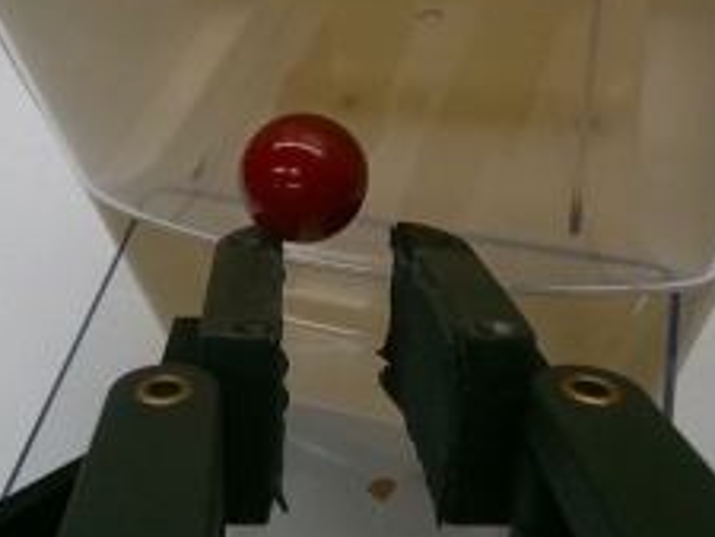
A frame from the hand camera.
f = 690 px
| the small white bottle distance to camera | Not in this picture |
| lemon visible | Nope |
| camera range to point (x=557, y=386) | 0.07 meters |
